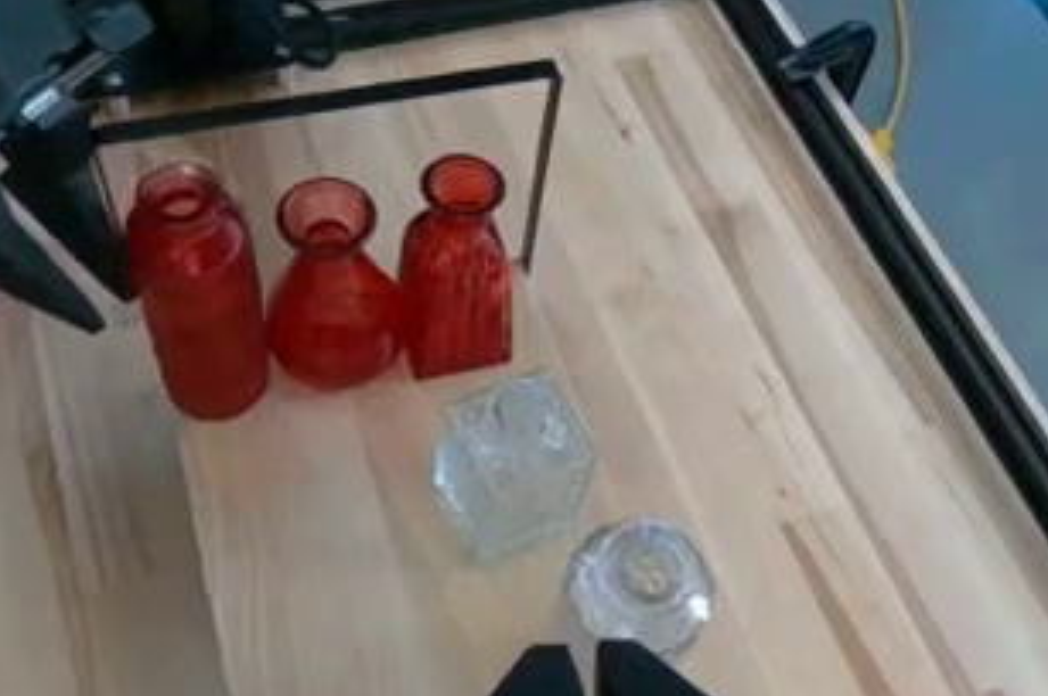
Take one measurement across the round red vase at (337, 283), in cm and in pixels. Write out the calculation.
Real size ~ 5.3 cm
Opposite edges: (278, 283), (394, 283)
Size in pixels = 394 - 278 = 116 px
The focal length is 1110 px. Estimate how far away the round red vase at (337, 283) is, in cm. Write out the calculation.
Depth = focal length * real size / size in pixels = 1110 * 5.3 / 116 = 50.7 cm
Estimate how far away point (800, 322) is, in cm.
65.5
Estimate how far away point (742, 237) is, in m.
0.683
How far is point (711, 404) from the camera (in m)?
0.624
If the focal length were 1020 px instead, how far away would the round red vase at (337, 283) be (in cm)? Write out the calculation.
Depth = focal length * real size / size in pixels = 1020 * 5.3 / 116 = 46.6 cm
